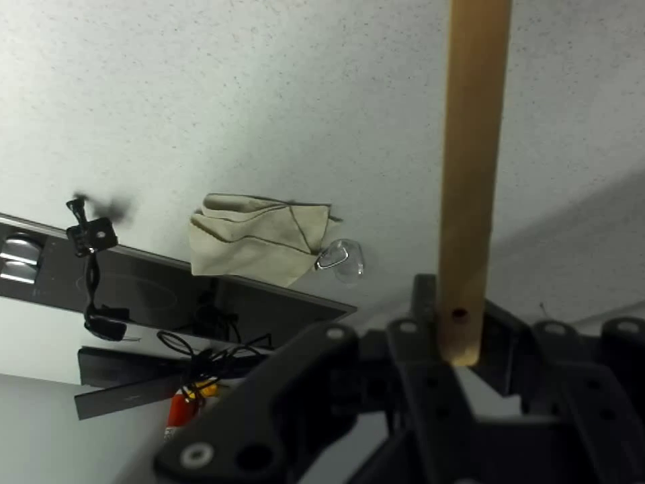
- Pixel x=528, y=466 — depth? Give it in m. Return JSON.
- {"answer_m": 0.083}
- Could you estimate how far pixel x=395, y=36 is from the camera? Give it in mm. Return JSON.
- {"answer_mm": 339}
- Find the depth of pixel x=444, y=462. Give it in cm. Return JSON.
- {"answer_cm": 7.4}
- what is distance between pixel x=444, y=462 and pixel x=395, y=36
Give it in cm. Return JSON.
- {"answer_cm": 31.9}
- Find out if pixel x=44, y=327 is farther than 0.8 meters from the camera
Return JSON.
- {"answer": true}
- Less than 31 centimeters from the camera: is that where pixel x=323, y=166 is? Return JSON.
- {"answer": false}
